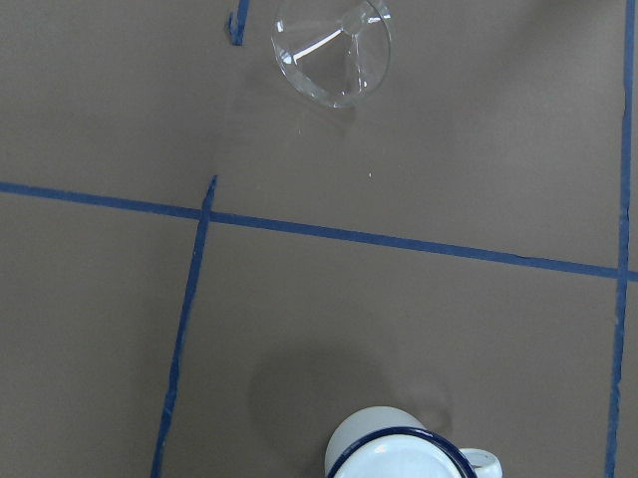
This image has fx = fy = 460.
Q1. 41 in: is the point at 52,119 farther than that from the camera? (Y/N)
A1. N.

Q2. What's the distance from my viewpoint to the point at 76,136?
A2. 17.6 in.

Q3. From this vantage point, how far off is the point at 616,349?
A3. 17.2 in.

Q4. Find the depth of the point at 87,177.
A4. 17.4 in.

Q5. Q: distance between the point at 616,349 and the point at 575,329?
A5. 1.7 in.

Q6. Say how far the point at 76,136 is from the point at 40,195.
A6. 2.6 in.

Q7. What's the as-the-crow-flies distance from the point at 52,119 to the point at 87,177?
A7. 2.7 in.

